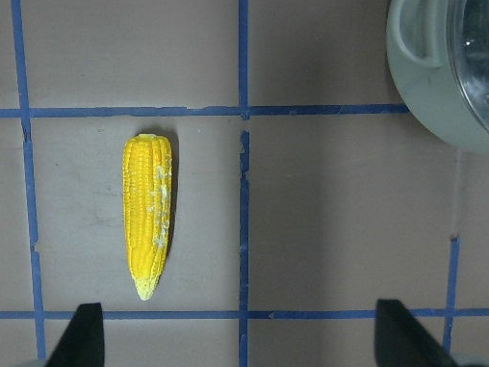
Q1. What's the biggest dimension of the corn at 147,155, in cm?
A1. 18.2 centimetres

Q2. To grasp the corn at 147,155, what opening width is needed, in cm?
A2. 4.7 centimetres

Q3. From this vantage point, how far off is the corn at 147,155, in cm?
A3. 44.8 centimetres

